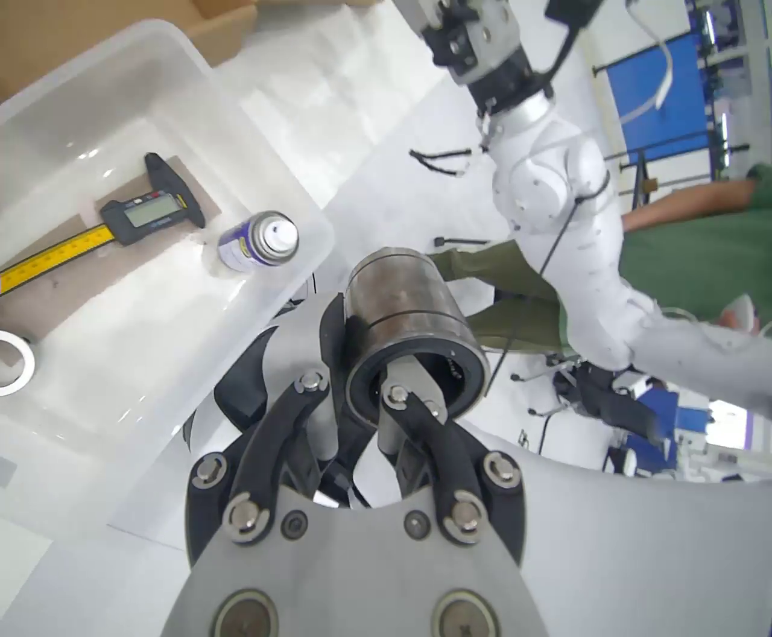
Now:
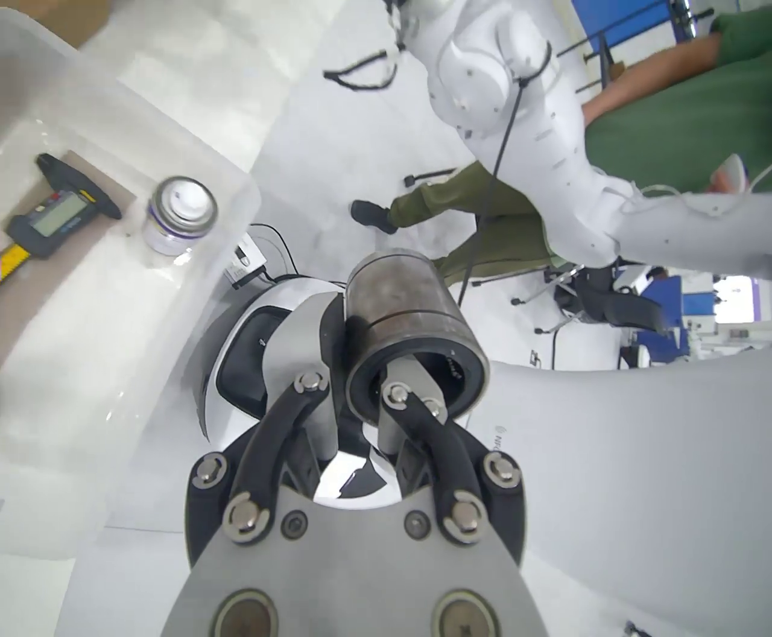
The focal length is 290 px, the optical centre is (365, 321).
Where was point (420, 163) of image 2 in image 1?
[452, 228]
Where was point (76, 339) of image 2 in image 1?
[128, 324]
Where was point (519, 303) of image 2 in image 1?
[518, 379]
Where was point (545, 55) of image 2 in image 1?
[603, 182]
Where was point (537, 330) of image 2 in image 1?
[530, 411]
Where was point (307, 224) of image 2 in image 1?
[338, 258]
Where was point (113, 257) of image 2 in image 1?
[185, 259]
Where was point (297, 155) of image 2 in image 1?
[344, 196]
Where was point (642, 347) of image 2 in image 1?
[630, 451]
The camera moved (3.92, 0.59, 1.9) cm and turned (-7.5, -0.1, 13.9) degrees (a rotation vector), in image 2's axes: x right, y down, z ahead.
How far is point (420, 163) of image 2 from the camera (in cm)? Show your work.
In image 1: (452, 228)
Lens distortion: small
Without the rotation = (452, 228) rotated by (7.5, 0.1, -13.9) degrees = (426, 165)
Shift in x = 426 - 420 = 6 px, too small to triangulate
Estimated depth ~ 157.0 cm
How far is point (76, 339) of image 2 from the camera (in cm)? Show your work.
In image 1: (128, 324)
Lens distortion: too large to triangulate
Estimated depth ~ 23.1 cm
